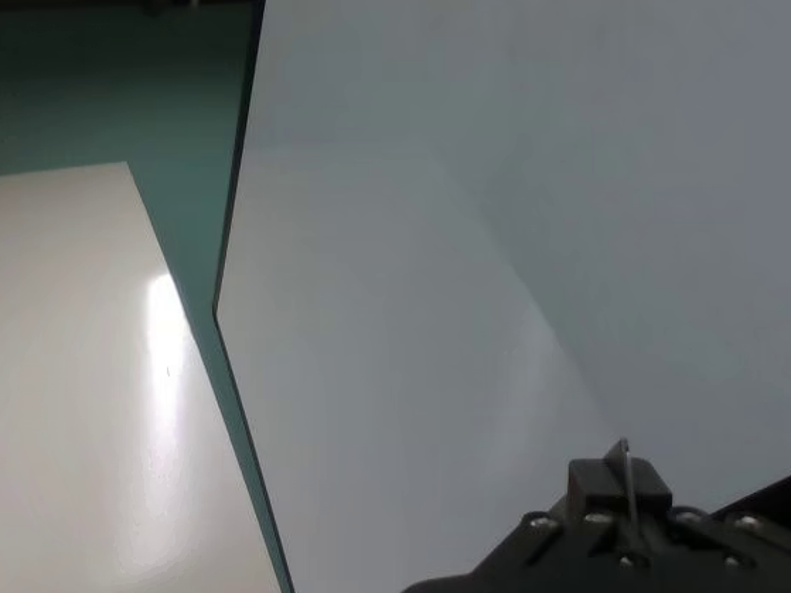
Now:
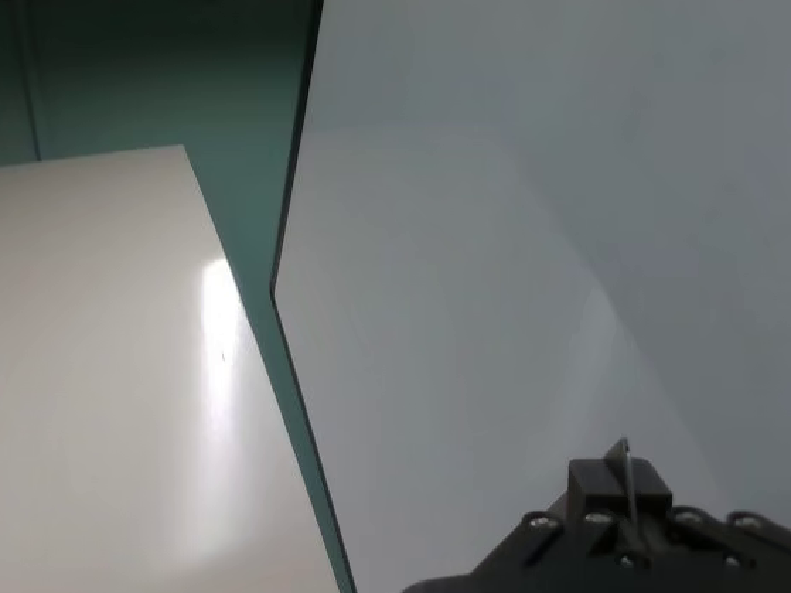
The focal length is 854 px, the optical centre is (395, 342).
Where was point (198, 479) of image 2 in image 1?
[143, 493]
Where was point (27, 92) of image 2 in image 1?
out of view
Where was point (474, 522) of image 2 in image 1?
[398, 531]
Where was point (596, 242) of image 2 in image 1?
[488, 289]
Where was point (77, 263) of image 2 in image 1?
[19, 280]
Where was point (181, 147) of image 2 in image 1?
[125, 164]
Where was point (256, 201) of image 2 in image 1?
[200, 217]
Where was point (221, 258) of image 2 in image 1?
[165, 273]
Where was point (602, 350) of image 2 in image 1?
[495, 380]
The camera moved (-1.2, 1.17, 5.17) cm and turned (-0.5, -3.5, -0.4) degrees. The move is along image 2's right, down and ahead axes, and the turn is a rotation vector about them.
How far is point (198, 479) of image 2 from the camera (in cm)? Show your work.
Same point in image 1: (143, 493)
Lens distortion: small
Without the rotation = (143, 493) rotated by (0.5, 3.5, 0.4) degrees = (198, 481)
Parallax in y = 481 − 479 = 2 px, too small to triangulate
Depth by eye ≈ 131.5 cm
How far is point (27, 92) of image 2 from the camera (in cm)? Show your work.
Same point in image 1: out of view, so can't triangulate
Depth by eye ≈ 186.1 cm
